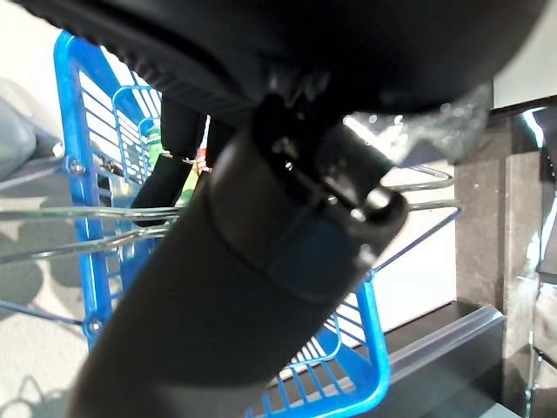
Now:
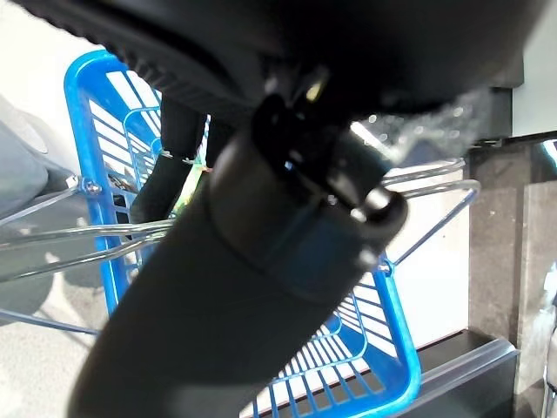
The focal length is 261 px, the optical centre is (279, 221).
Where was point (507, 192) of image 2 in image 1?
[490, 164]
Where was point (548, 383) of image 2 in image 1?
[534, 347]
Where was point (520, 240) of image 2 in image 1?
[503, 210]
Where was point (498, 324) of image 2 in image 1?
[484, 292]
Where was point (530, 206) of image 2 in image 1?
[512, 177]
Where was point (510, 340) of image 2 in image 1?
[496, 307]
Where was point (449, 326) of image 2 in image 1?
[438, 297]
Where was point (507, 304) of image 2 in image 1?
[493, 273]
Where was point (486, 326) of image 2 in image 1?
[473, 296]
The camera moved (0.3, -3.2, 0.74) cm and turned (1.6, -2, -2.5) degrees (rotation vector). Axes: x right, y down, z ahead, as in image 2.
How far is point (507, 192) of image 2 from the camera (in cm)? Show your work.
In image 1: (490, 164)
Lens distortion: small
Corrected for the turn = (490, 164) rotated by (-1.6, 2, 2.5) degrees = (507, 180)
Parallax in y = 180 - 192 = -12 px
Pixels from centre = 180 - 221 = -41 px
Depth = (focal length * move down - pixels from centre * move ahead) / parallax = (261 * (-3.2) - (-41) * 0.74) / (-12) = (-835.2 - (-30.34)) / (-12) = -804.86 / (-12) = 67.1 cm
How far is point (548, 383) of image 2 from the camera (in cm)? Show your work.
In image 1: (534, 347)
Lens distortion: too large to triangulate
Depth by eye ≈ 73.9 cm
